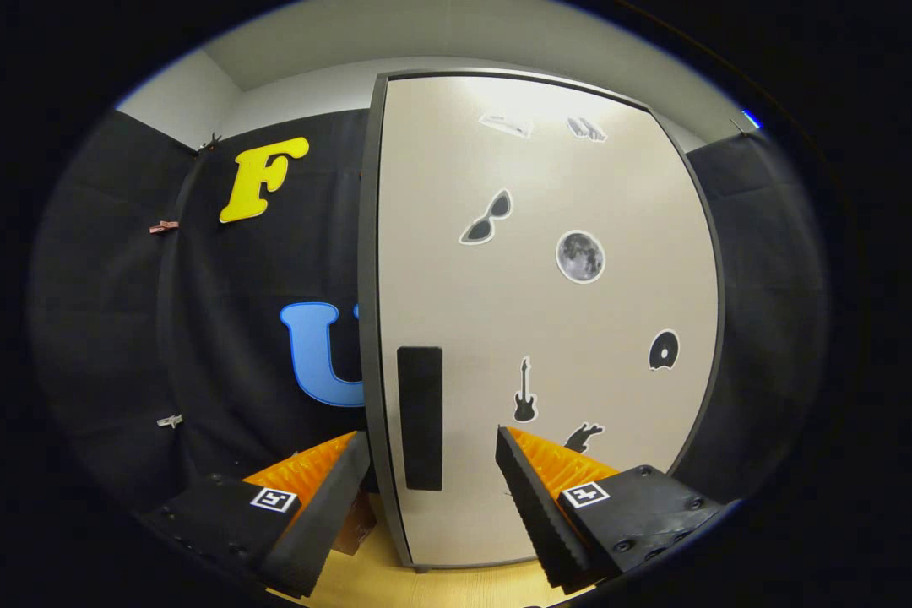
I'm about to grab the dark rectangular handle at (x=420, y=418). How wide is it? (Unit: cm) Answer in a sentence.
The true width of the dark rectangular handle at (x=420, y=418) is 3.3 centimeters.
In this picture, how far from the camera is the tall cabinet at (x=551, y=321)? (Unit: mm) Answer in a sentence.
From the viewpoint of this photo, the tall cabinet at (x=551, y=321) is 201 millimeters away.
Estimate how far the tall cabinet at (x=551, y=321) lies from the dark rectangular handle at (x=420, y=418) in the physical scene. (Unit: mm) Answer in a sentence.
The Euclidean distance from the dark rectangular handle at (x=420, y=418) to the tall cabinet at (x=551, y=321) measures 135 millimeters.
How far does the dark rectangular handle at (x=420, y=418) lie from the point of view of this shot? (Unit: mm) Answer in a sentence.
The camera sees the dark rectangular handle at (x=420, y=418) at a depth of 207 millimeters.
